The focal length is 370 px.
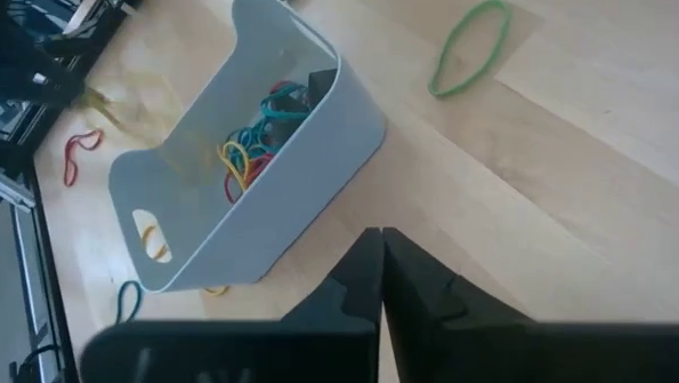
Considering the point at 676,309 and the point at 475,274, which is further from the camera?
the point at 475,274

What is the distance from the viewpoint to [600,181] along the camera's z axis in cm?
19.3

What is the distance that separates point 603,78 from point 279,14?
0.215 meters

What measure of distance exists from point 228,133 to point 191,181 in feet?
0.192

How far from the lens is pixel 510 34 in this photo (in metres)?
0.239

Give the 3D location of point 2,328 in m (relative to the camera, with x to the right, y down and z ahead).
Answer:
(-0.446, 0.182, 0.492)

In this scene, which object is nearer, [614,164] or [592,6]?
[614,164]

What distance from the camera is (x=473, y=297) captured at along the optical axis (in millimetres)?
66

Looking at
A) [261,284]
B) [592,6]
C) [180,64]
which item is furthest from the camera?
[180,64]

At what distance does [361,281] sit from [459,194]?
0.572 feet

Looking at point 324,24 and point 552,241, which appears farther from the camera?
point 324,24

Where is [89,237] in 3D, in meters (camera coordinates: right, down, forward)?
(-0.303, 0.055, 0.448)

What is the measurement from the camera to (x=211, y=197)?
13.51 inches

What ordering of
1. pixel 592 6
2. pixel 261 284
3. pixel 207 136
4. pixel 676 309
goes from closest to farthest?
pixel 676 309 < pixel 592 6 < pixel 261 284 < pixel 207 136

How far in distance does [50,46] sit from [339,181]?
54.2 centimetres

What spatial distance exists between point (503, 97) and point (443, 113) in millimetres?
39

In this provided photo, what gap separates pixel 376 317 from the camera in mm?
61

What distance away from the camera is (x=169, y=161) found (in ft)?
1.065

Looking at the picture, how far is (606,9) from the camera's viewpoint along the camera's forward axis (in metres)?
0.212

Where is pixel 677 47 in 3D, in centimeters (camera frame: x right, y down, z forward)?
(17.6, -7.5, 19.0)

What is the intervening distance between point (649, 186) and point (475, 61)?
125 mm

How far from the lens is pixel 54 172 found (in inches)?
21.62

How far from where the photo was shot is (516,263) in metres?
0.205
